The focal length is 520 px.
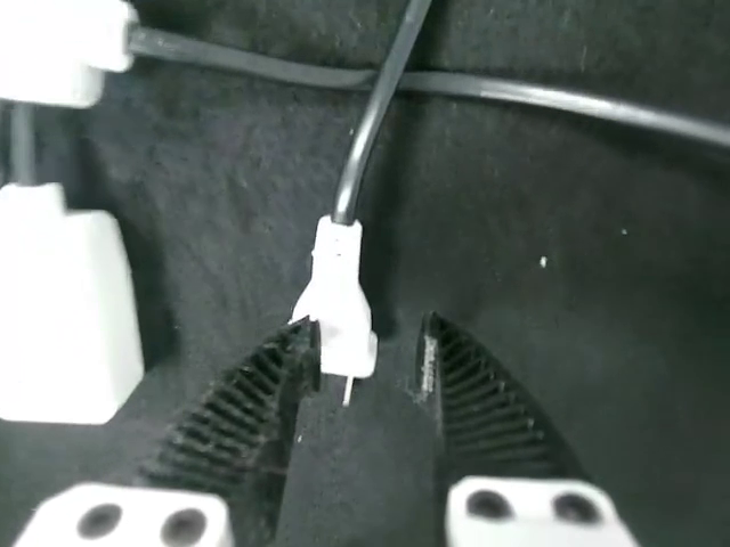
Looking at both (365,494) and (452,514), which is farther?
(365,494)

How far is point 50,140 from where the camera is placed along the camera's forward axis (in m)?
0.12

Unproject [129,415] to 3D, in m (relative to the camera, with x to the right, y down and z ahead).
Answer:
(-0.065, 0.043, 0.148)

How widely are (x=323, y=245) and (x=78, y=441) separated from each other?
0.331 feet

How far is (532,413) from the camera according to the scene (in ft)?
0.31

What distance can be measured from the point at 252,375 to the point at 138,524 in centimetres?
3.8

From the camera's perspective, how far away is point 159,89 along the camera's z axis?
0.383ft

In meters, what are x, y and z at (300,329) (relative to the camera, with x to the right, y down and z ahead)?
(-0.013, 0.015, 0.118)

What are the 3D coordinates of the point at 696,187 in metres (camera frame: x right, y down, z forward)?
(0.078, -0.018, 0.120)

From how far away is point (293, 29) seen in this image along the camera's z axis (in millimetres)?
111

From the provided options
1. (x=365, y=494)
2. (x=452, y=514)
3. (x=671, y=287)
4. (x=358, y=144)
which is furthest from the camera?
(x=365, y=494)

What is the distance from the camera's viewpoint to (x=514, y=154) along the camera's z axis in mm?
119

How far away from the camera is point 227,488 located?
8.2cm

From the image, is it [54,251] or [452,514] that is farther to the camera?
[54,251]

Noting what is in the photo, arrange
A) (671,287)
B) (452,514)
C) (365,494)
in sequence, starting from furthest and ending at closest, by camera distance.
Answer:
(365,494) > (671,287) > (452,514)

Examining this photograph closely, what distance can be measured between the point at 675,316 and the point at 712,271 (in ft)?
0.04

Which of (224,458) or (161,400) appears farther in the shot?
(161,400)

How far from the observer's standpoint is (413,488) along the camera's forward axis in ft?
0.50

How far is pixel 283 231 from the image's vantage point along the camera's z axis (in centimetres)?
12.7

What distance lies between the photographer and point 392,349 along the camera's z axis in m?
0.14

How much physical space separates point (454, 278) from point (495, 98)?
0.142ft

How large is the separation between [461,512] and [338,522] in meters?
0.10

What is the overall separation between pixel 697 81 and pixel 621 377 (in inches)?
2.92
